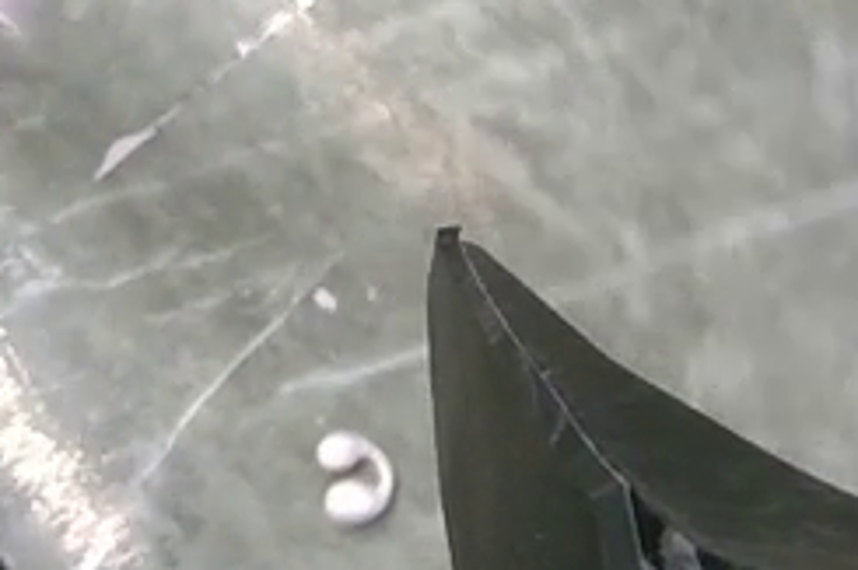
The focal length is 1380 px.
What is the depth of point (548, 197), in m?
0.444
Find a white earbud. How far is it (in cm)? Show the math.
Position in the image: (362, 491)
Endpoints: (355, 435), (355, 526)
Size in pixels = 526 - 435 = 91 px
True size ≈ 2.7 cm
Depth = focal length × true size / size in pixels = 1380 × 2.7 / 91 = 40.9 cm
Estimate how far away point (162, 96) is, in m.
0.476
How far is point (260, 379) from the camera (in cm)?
44.4
